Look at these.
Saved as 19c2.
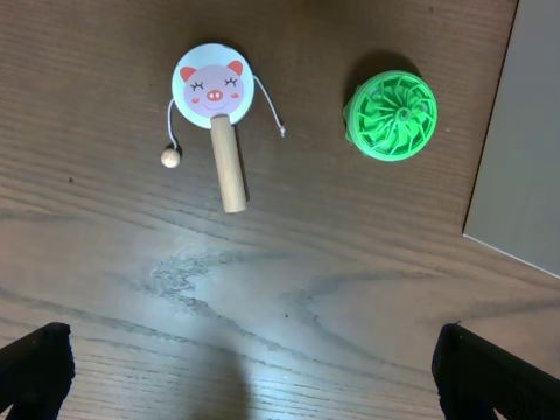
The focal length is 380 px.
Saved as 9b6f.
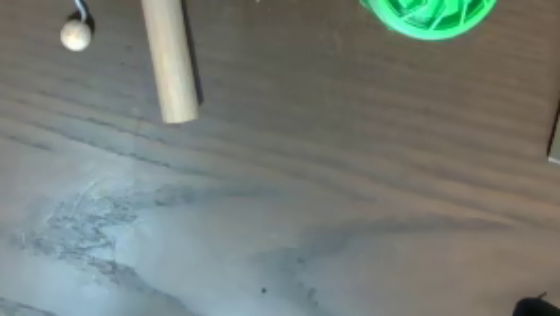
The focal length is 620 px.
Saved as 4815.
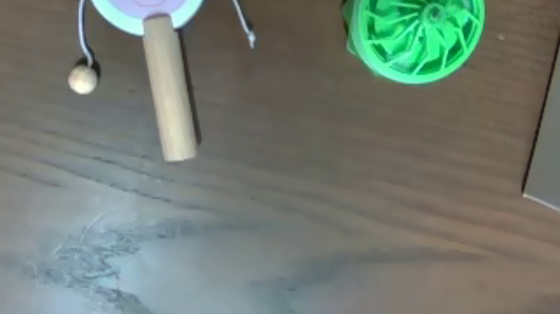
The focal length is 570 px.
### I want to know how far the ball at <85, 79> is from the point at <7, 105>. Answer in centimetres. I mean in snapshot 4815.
3.8 cm

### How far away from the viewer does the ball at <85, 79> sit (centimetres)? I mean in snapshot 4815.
22.8 cm

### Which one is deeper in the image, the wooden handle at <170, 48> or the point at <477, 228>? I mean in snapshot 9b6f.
The point at <477, 228>

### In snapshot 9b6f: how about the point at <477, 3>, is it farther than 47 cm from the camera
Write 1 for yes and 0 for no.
0

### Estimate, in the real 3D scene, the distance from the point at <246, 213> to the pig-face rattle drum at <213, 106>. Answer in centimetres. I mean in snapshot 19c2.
7.2 cm

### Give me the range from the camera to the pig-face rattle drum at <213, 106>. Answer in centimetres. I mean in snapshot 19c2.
22.6 cm

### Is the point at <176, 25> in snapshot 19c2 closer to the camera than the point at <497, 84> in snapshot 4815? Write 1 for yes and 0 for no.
1

